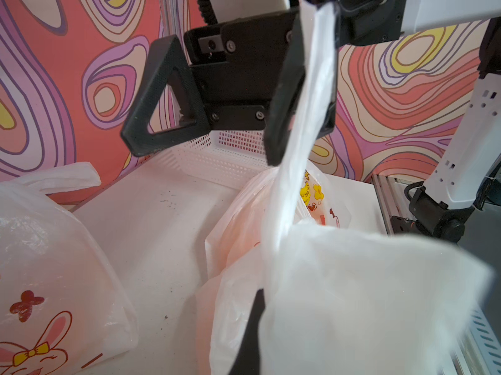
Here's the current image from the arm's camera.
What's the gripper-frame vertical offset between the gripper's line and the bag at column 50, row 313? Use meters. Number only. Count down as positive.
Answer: +0.131
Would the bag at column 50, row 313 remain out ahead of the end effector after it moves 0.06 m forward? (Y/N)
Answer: Y
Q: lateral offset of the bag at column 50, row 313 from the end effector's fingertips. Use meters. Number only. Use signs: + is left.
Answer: +0.233
